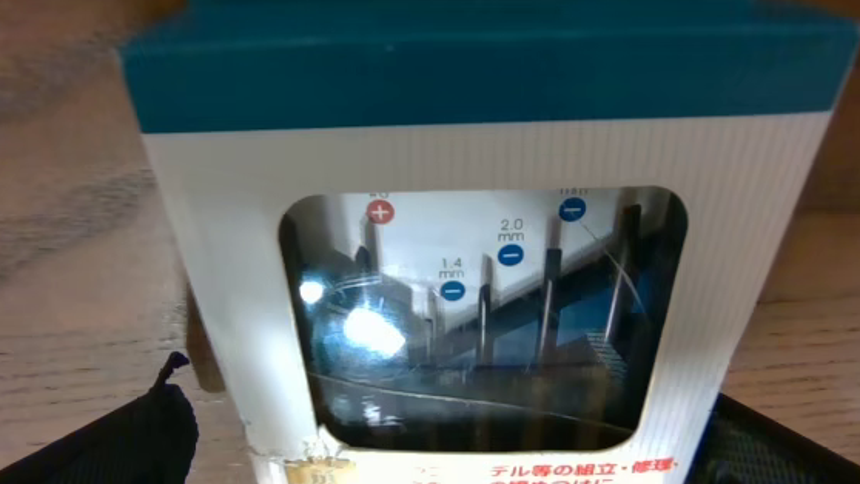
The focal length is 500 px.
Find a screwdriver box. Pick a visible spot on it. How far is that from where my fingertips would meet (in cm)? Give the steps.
Where the fingertips would meet: pixel (427, 426), depth ~ 9.5 cm
Screwdriver box: pixel (483, 168), depth ~ 5.5 cm
Forward = object depth - fingertip depth = 5.5 - 9.5 = -4.0 cm
Right of the fingertips ~ 0.6 cm
Down from the fingertips ~ -4.3 cm
Straight-line distance = sqrt(forward**2 + right**2 + down**2) = sqrt((-4.0)**2 + 0.6**2 + (-4.3)**2) = 5.9 cm
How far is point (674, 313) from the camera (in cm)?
6.5
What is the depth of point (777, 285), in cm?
9.1
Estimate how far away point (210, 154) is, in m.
0.055
